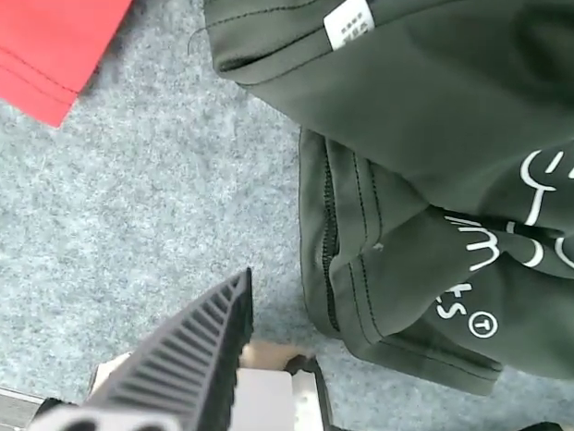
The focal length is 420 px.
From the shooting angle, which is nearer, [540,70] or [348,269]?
[540,70]

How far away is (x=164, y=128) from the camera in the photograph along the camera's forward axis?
6.49 inches

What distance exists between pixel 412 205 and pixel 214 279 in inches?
3.77

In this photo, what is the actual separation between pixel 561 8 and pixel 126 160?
16.9 centimetres

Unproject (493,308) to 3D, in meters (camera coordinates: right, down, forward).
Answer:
(0.090, 0.041, 0.184)

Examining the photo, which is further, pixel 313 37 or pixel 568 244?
pixel 568 244

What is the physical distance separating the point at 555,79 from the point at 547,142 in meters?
0.023

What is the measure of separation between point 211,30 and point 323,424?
0.689ft

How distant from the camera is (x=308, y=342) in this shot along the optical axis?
22.3 cm

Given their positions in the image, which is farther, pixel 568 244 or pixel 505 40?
pixel 568 244

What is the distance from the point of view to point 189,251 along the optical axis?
7.50 inches

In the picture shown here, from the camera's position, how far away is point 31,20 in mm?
124

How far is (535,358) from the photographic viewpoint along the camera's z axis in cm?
18.9

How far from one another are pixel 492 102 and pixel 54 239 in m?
0.186

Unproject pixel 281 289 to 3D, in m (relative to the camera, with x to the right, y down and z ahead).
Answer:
(-0.003, 0.036, 0.202)

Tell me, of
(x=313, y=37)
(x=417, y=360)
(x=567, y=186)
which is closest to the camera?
(x=313, y=37)

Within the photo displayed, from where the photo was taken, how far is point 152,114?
0.162m

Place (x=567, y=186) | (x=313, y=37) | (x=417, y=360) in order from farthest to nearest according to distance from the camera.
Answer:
(x=417, y=360) → (x=567, y=186) → (x=313, y=37)

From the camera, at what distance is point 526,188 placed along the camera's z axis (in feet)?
0.577

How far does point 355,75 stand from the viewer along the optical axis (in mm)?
145

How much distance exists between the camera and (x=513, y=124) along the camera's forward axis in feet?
0.498

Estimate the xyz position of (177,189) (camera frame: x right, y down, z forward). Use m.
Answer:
(-0.046, -0.011, 0.177)

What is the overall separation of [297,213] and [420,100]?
69 mm
